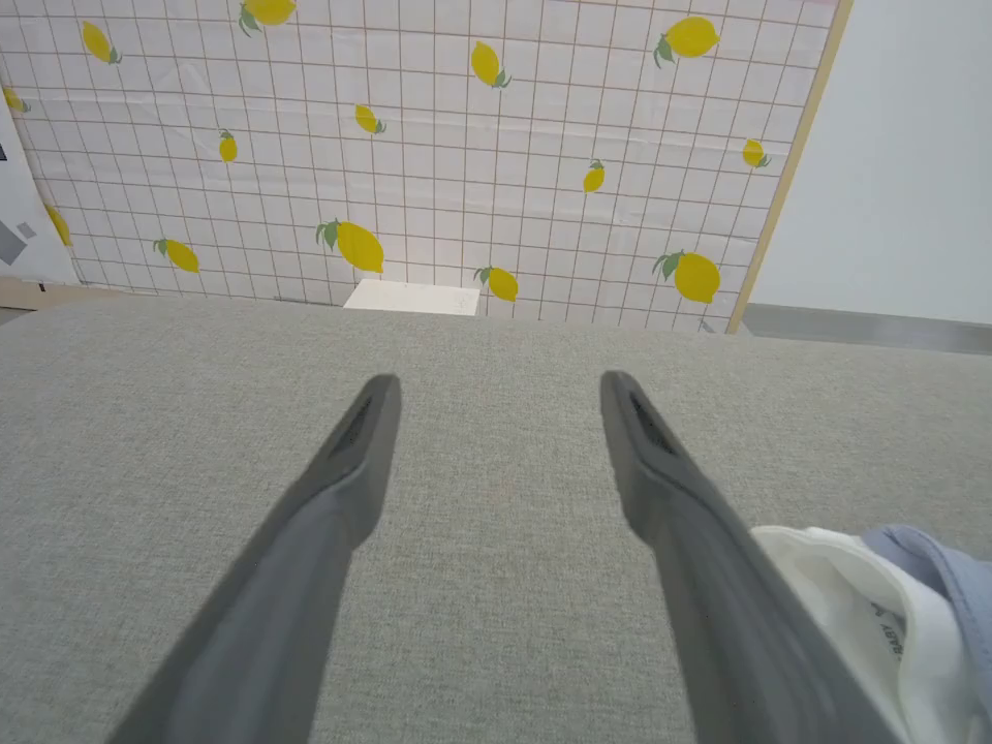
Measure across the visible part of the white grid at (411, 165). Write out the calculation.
Actual size ~ 116.2 cm
Edge pixels: (31, 165), (786, 165)
Size in pixels = 786 - 31 = 755 px
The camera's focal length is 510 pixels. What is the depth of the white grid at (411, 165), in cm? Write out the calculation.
Depth = focal length * actual size / size in pixels = 510 * 116.2 / 755 = 78.5 cm
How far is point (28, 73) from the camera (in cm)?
72.3
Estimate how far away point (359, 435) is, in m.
0.092
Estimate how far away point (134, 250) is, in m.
0.877
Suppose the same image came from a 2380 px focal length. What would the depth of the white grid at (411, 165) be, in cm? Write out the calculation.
Depth = focal length * actual size / size in pixels = 2380 * 116.2 / 755 = 366.3 cm
